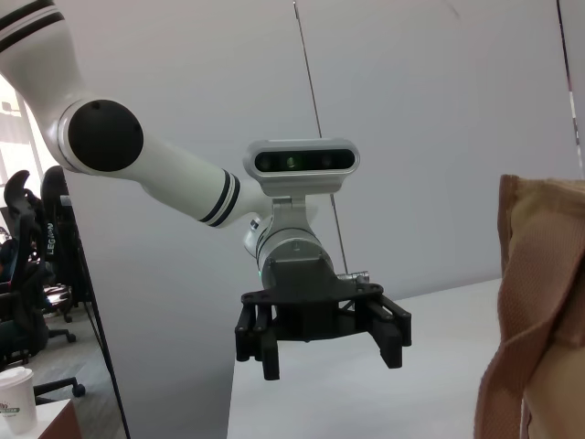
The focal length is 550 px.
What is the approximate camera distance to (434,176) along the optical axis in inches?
34.86

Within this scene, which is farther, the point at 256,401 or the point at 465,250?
the point at 465,250

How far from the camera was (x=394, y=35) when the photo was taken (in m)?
0.860

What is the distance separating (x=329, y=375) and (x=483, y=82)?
0.533 meters

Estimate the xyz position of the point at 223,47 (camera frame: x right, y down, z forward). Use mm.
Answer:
(-113, -260, 834)

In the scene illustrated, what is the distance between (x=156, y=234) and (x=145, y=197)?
2.34 inches

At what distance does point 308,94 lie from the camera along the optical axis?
85.3cm

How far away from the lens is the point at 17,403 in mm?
1146

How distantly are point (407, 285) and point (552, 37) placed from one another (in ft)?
1.499

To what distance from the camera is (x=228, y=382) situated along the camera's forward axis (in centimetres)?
88.0

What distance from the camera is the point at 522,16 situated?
0.878m

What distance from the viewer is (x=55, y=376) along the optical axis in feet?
10.496

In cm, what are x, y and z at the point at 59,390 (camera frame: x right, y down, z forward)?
(-125.4, 89.0, 293.5)

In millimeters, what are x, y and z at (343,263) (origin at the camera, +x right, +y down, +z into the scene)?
(71, 69, 883)

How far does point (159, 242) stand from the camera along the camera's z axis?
2.791ft

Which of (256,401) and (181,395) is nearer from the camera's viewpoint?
(256,401)

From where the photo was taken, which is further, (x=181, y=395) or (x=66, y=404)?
(x=66, y=404)

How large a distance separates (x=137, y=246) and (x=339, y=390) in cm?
41.3

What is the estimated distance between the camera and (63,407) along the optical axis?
1.283 metres

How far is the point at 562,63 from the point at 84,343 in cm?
360.5

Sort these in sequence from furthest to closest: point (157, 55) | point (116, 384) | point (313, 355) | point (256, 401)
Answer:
1. point (116, 384)
2. point (157, 55)
3. point (313, 355)
4. point (256, 401)

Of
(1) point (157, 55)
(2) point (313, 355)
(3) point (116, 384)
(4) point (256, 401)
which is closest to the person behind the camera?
(4) point (256, 401)

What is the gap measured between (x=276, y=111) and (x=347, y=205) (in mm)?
184
